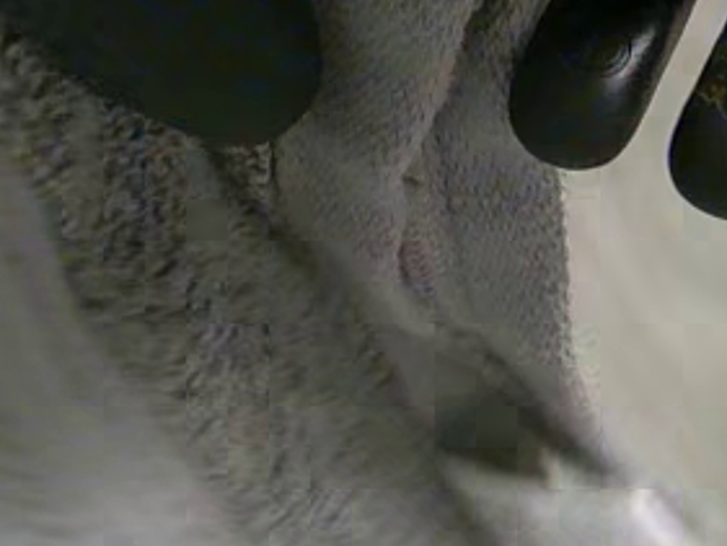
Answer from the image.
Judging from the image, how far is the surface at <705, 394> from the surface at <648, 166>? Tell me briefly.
Best guess: 0.129 m.
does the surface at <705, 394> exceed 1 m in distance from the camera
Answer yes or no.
No.
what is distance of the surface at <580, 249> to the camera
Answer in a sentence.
The camera is 0.579 m from the surface at <580, 249>.
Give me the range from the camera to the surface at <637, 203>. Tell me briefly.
Roughly 0.567 m from the viewpoint.
